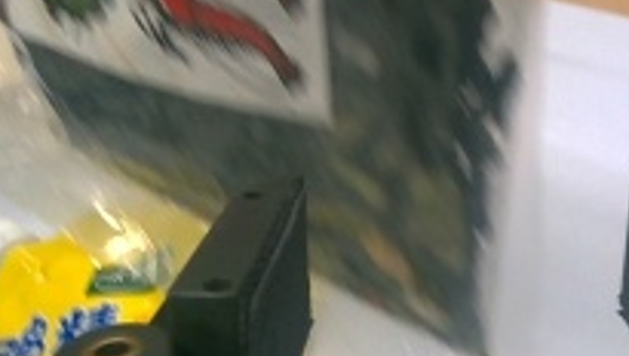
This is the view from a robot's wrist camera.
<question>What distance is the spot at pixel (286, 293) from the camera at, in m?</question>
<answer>Maybe 0.087 metres.</answer>
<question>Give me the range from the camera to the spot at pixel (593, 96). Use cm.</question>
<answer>It's about 34.1 centimetres away.</answer>
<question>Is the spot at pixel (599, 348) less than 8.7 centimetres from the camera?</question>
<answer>No.</answer>
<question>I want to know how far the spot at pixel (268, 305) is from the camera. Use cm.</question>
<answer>Around 7.8 centimetres.</answer>
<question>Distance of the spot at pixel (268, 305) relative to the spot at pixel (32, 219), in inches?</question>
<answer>Close to 11.1 inches.</answer>
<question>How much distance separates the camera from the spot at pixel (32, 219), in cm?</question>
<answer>Close to 33.2 centimetres.</answer>
